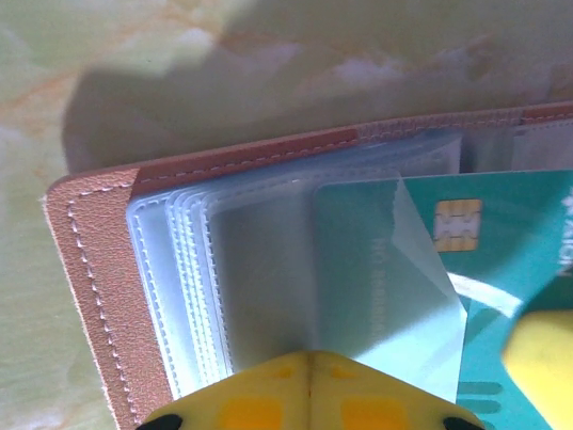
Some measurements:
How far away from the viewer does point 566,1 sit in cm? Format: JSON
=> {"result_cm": 9.9}
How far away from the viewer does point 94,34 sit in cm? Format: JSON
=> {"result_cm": 6.6}
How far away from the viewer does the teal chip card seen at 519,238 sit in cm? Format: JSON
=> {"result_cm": 7.9}
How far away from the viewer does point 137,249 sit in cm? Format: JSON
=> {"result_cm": 7.2}
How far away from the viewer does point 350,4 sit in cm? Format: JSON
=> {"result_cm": 7.9}
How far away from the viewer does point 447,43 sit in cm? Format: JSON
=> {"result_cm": 9.1}
